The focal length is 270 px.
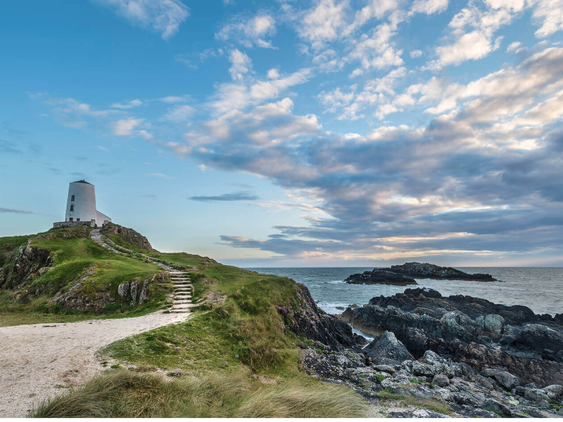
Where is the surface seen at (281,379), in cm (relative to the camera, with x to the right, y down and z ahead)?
(-2, 746, 1209)

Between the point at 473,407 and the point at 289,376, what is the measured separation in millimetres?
7431

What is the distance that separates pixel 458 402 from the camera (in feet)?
38.1

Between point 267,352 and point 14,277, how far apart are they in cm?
2997

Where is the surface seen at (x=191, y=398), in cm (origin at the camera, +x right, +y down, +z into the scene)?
(-251, 521, 752)

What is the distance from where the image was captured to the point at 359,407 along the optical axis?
839cm

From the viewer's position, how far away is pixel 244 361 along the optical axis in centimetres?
1300

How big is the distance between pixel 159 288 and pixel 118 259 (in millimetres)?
13216

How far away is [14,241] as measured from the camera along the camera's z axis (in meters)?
37.6

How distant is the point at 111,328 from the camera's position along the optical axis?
591 inches

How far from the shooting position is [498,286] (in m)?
81.6

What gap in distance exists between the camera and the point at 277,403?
7.06m

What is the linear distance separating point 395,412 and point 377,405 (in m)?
0.71

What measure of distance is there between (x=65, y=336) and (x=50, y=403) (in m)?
9.13

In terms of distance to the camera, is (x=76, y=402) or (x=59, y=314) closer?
(x=76, y=402)

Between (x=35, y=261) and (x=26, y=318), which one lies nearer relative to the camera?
(x=26, y=318)

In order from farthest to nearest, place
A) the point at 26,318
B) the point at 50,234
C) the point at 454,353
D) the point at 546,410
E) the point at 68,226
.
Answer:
the point at 68,226, the point at 50,234, the point at 454,353, the point at 26,318, the point at 546,410

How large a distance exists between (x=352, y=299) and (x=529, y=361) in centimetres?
3555

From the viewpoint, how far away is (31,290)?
22207 millimetres

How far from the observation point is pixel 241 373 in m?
10.8

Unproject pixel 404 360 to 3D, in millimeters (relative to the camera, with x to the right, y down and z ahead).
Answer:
(7628, 9417, 17387)

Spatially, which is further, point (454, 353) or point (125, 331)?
point (454, 353)

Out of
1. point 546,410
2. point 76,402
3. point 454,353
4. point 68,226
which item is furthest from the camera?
point 68,226
